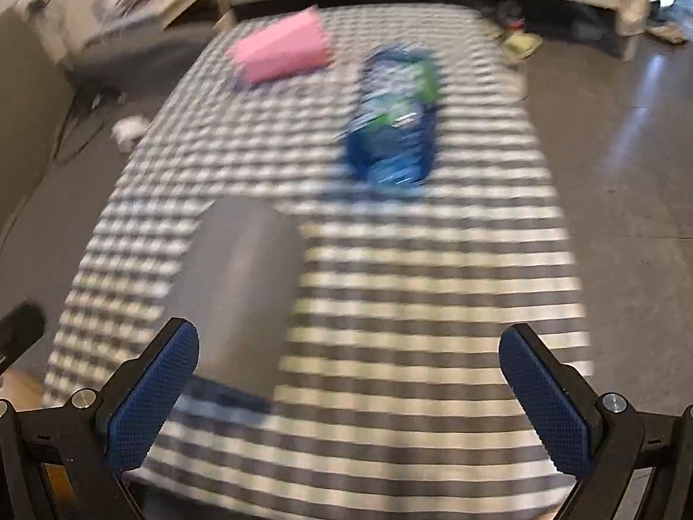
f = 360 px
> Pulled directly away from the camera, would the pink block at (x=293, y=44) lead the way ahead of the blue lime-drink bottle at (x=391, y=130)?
Yes
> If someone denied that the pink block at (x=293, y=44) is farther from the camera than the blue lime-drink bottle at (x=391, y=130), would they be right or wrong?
Wrong
